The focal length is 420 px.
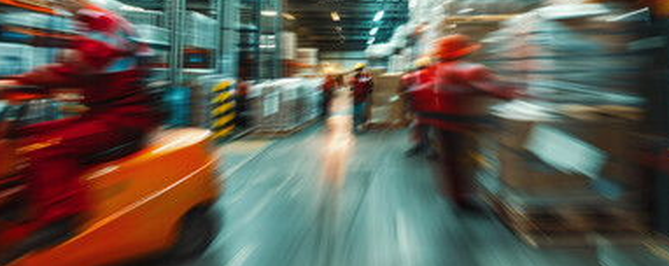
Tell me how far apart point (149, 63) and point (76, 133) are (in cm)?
57

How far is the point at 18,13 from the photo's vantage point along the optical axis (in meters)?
5.21

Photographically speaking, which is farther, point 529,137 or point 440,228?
point 440,228

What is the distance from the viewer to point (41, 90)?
2.25 meters

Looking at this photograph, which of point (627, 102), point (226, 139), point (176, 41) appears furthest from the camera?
point (226, 139)

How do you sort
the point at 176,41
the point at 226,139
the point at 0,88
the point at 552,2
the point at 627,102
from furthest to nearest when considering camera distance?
1. the point at 226,139
2. the point at 176,41
3. the point at 552,2
4. the point at 627,102
5. the point at 0,88

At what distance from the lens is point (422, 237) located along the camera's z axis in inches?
124

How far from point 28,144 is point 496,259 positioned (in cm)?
269

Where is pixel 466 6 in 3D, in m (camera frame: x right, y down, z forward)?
(1.82, -1.73, 5.43)

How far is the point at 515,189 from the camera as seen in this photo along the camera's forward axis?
2897 millimetres

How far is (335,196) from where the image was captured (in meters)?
4.33

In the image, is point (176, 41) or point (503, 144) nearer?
point (503, 144)

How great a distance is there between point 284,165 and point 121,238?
11.8 ft

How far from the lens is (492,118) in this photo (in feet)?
10.7

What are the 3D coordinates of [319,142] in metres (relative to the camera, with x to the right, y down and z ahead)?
(-0.24, 0.17, 8.30)

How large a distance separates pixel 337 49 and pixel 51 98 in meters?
39.5

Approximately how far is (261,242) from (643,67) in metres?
2.95

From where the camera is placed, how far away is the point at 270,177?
5276 millimetres

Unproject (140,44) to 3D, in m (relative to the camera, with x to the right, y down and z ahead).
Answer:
(-1.14, -0.54, 2.64)

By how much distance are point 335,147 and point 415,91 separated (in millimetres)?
3762

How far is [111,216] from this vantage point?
7.82 feet

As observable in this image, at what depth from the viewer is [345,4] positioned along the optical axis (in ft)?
73.1

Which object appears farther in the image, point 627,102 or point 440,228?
point 440,228
